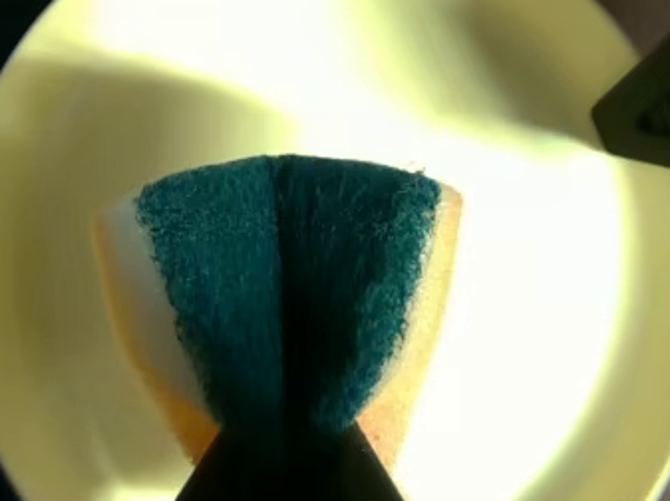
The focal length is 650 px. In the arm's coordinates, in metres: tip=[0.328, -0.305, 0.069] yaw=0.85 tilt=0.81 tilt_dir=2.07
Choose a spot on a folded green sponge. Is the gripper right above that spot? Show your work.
Folded green sponge: at (287, 289)
Where the gripper would land: (280, 446)
Offset right in the picture ~ -0.005 m
Offset up in the picture ~ 0.021 m
Picture right, in the arm's axes = (cos(yaw), sin(yaw)) = (cos(0.85), sin(0.85)) = (0.660, 0.751)
Picture up, in the arm's axes = (-sin(yaw), cos(yaw)) = (-0.751, 0.660)
Move = offset right * picture right + offset up * picture up = -0.005 * (0.660, 0.751) + 0.021 * (-0.751, 0.660) = (-0.019, 0.010) m
New position = tip + move = (0.328, -0.305) + (-0.019, 0.010) = (0.309, -0.295) m
Length of the move = sqrt((-0.019)**2 + 0.010**2) = 0.021 m
Lined up (within 0.02 m)? 0.021 >= 0.02, so no
